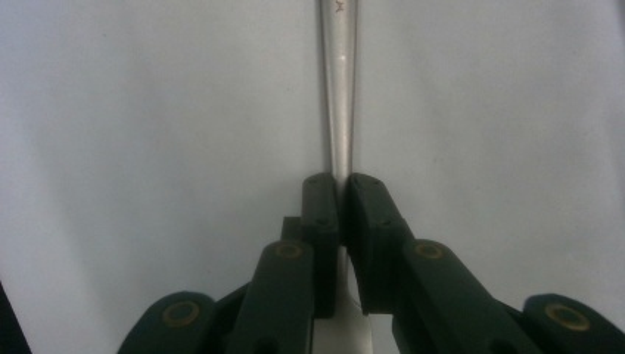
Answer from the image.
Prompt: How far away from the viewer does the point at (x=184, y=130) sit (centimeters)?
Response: From the viewpoint of this photo, the point at (x=184, y=130) is 10.7 centimeters away.

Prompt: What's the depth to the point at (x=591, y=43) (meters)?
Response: Relative to the camera, the point at (x=591, y=43) sits at a depth of 0.108 meters.

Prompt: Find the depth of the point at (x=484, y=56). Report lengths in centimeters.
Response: From where the picture was taken, the point at (x=484, y=56) is about 10.8 centimeters away.

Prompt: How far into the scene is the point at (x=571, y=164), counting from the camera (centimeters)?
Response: From the viewpoint of this photo, the point at (x=571, y=164) is 11.3 centimeters away.

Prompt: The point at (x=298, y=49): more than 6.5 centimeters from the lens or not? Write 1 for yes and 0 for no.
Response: 1

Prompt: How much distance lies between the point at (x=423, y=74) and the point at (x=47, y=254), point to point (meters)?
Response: The 3D distance between the point at (x=423, y=74) and the point at (x=47, y=254) comes to 0.144 meters.

